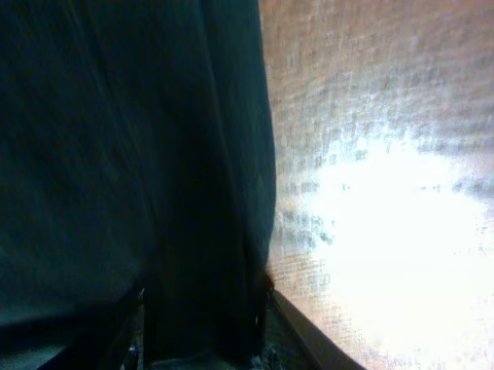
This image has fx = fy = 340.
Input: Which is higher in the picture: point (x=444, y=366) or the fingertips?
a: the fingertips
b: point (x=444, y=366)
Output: a
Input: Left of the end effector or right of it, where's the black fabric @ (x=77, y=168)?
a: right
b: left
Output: b
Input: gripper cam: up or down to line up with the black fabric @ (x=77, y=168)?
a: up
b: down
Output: a
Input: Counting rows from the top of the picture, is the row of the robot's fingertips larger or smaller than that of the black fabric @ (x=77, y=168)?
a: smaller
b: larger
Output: b
